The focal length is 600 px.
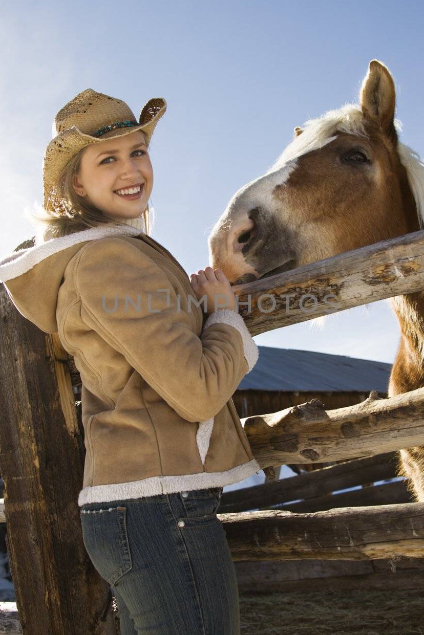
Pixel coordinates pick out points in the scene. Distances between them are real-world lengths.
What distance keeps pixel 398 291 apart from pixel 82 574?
5.09 ft

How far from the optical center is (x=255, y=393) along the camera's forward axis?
471 inches

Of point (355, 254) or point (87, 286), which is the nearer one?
point (87, 286)

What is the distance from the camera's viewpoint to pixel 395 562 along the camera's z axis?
2.07 metres

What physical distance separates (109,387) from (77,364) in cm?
18

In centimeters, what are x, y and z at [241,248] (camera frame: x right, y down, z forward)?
(13, -31, 267)

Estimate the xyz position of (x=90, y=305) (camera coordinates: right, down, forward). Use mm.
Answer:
(-323, -32, 1588)

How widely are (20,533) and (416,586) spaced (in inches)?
183

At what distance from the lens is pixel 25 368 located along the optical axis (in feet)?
7.77

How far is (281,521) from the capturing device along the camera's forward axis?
2254 millimetres

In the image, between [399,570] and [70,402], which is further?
[399,570]

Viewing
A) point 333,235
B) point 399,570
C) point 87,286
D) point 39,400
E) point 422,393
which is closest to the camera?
point 87,286

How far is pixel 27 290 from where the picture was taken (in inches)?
70.9

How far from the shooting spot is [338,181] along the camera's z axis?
2.93 m

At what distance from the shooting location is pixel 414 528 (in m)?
1.92

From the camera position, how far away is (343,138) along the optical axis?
302 centimetres

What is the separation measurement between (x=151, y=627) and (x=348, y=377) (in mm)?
15685

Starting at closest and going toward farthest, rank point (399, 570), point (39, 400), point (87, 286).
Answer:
point (87, 286) < point (39, 400) < point (399, 570)

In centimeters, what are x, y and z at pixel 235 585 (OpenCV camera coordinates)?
(6, 73, 164)

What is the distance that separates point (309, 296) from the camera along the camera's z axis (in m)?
2.06

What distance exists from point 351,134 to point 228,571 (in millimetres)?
2270

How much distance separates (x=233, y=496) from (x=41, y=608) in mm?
5621

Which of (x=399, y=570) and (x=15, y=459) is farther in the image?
(x=399, y=570)
